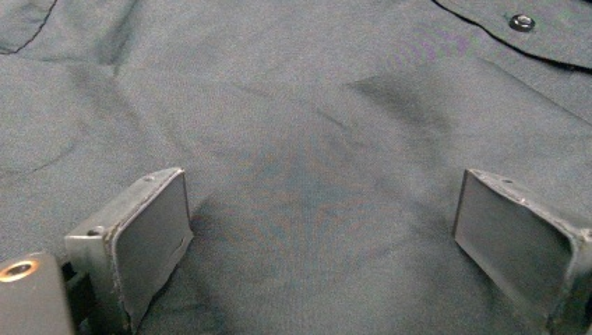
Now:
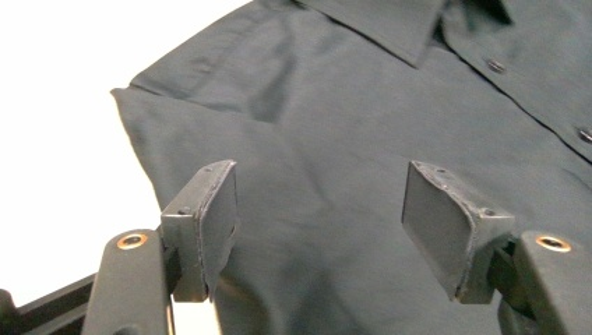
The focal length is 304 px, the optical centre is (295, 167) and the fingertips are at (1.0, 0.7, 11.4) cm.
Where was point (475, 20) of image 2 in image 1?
out of view
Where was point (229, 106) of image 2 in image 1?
[71, 57]
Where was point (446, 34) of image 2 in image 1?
out of view
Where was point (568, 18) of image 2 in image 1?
out of view
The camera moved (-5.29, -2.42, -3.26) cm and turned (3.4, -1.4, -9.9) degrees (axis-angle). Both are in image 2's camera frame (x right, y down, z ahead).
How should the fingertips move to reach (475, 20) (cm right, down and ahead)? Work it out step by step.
Match in image 1: out of view, so can't triangulate
Depth ≈ 22.6 cm
Right of the camera ≈ 13.5 cm
Down from the camera ≈ -11.1 cm
From the fingertips = (right, down, depth) - fingertips = (13.5, -11.1, 22.6) - (1.0, 0.7, 11.4) = (12.5, -11.8, 11.2) cm
Between the fingers? no
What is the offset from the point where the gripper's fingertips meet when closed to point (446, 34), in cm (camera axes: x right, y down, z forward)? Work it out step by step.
Match in image 1: out of view, so can't triangulate
Depth ≈ 21.5 cm
Right of the camera = (x - centre x) · depth / focal length = (446 - 295) · 21.5 / 304 = 10.7 cm
Down from the camera = (y - centre y) · depth / focal length = (34 - 167) · 21.5 / 304 = -9.4 cm
From the fingertips = (right, down, depth) - fingertips = (10.7, -9.4, 21.5) - (1.0, 0.7, 11.4) = (9.7, -10.1, 10.1) cm
Between the fingers? no
